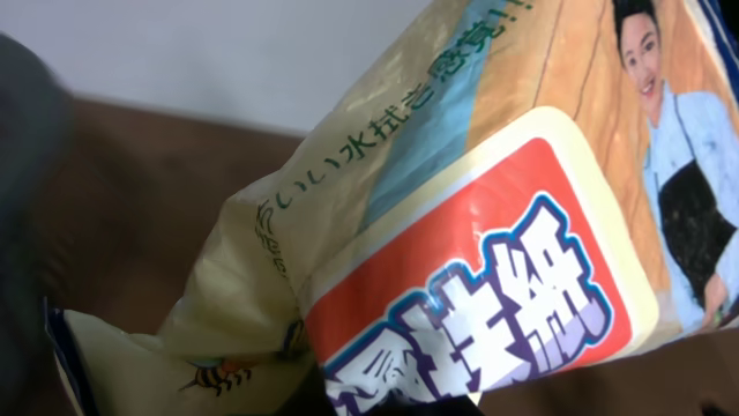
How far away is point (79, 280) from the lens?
0.383m

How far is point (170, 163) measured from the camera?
1.639 ft

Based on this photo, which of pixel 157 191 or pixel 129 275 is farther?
pixel 157 191

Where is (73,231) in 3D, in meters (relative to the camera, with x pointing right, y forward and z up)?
(-0.327, 0.406, -0.025)

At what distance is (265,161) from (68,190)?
240mm

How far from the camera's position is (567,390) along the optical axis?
546 millimetres

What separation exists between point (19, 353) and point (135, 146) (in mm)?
274

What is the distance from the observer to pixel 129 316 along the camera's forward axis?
38.3cm

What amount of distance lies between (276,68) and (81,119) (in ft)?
0.852

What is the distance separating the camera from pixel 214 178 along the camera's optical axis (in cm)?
51.4

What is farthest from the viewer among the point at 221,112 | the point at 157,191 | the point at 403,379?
the point at 221,112

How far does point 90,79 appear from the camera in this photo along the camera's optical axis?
18.49 inches

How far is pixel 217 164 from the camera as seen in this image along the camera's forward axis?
1.738 ft

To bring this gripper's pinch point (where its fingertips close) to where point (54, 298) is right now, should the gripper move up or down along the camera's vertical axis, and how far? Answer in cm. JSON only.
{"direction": "down", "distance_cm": 5.5}

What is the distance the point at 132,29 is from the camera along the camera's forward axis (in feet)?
1.415

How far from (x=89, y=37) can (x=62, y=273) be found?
0.269 metres

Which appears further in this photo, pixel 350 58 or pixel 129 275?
pixel 350 58

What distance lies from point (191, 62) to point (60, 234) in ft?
0.823

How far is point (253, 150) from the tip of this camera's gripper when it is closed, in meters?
0.522

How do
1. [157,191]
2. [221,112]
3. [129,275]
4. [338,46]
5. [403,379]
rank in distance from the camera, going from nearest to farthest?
[403,379] → [129,275] → [157,191] → [338,46] → [221,112]

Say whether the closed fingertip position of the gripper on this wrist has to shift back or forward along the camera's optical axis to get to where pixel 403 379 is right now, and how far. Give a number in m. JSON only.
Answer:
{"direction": "back", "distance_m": 0.031}

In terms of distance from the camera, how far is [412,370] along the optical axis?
0.067 metres

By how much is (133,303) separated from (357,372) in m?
0.416

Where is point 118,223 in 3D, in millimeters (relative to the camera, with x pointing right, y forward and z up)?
(-293, 430, -17)

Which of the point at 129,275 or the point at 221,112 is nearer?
the point at 129,275

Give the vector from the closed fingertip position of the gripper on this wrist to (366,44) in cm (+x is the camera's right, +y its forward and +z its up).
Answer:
(-0.6, 41.9, 26.0)

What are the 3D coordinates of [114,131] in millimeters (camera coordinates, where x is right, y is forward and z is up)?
(-340, 492, 103)
